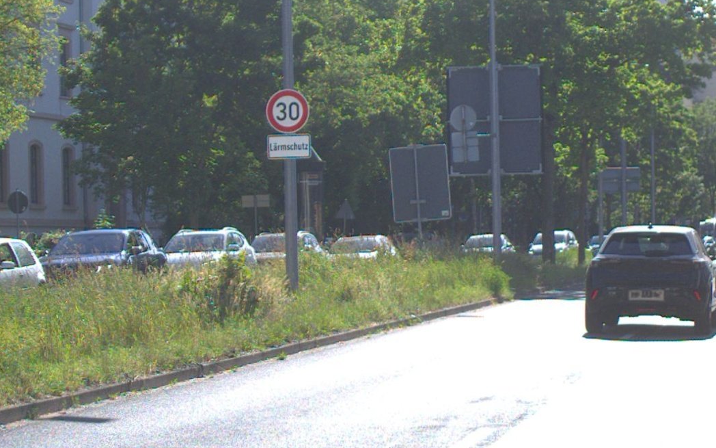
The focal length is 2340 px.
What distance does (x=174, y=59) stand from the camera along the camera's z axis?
75680 mm

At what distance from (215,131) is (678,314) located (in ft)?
128

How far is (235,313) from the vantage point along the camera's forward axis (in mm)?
27274

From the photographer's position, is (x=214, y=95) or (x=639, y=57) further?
(x=214, y=95)

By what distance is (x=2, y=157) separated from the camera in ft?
225

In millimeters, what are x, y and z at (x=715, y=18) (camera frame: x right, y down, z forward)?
(9975, -5675, 65637)

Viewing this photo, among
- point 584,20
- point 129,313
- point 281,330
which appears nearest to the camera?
point 129,313

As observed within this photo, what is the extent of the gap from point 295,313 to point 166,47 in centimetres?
4384

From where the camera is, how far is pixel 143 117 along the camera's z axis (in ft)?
233

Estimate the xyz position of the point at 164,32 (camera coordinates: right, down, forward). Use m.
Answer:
(-6.29, -6.18, 76.15)

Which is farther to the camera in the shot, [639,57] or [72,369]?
[639,57]

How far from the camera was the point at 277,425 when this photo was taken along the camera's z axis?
1767cm

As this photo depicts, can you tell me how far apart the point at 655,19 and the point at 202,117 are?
1478cm

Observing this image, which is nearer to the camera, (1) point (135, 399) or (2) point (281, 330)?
(1) point (135, 399)

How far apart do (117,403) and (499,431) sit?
3.94m

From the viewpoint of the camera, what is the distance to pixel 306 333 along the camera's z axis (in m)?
28.1

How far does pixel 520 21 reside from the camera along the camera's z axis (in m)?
63.8

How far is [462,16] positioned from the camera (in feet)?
212

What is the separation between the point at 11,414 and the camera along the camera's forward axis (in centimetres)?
1747

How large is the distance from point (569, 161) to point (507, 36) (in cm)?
538

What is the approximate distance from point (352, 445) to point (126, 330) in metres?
6.58

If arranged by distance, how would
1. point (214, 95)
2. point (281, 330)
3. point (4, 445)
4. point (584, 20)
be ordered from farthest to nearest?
1. point (214, 95)
2. point (584, 20)
3. point (281, 330)
4. point (4, 445)

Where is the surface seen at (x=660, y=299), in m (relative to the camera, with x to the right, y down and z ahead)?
(4.17, 1.03, 32.39)
